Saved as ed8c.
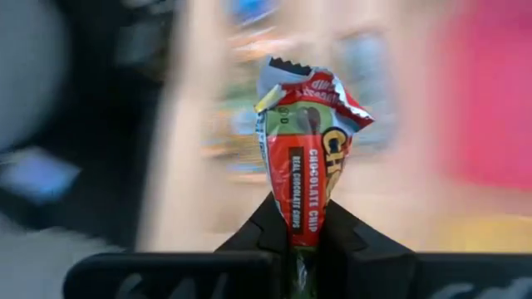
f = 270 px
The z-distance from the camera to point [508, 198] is 23.4 cm.
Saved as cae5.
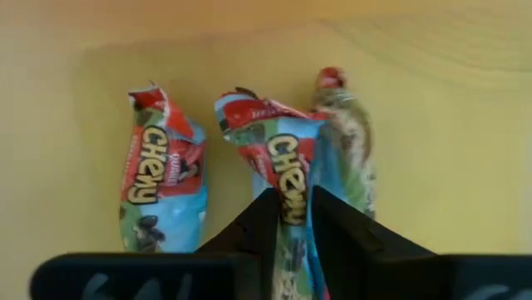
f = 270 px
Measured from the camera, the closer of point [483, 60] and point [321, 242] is point [321, 242].
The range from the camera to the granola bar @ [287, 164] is 10.0 cm.
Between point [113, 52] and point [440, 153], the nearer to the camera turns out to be point [113, 52].
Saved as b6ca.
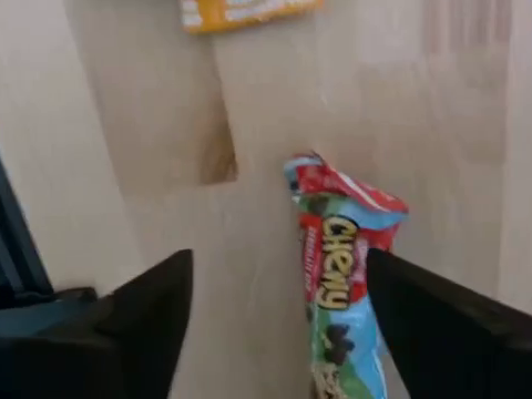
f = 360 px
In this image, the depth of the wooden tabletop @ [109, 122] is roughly 12.9 cm.
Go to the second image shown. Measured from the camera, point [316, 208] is 9.1 cm away.
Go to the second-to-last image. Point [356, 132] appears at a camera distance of 11.2 cm.
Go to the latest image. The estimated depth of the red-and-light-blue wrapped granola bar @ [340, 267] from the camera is 11.9 cm.
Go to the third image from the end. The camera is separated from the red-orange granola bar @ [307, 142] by 6.9 cm.
